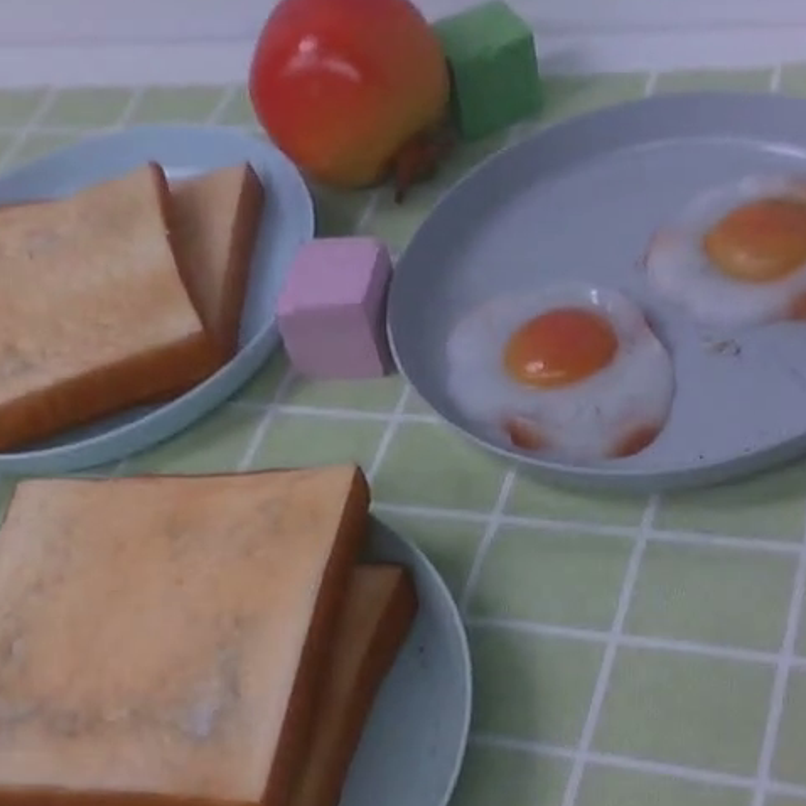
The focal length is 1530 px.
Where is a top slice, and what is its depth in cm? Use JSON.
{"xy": [115, 705], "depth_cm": 41.5}
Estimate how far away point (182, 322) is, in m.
0.53
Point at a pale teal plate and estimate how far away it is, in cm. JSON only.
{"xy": [191, 149], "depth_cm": 63.2}
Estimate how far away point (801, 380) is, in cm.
48.2
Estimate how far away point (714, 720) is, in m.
0.41
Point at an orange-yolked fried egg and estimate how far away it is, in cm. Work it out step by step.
Pixel: (558, 381)
Endpoints: (447, 373), (673, 373)
Span in pixels = 673 - 447 = 226 px
Actual span: about 7.6 cm
Depth = focal length * actual span / span in pixels = 1530 * 7.6 / 226 = 51.5 cm
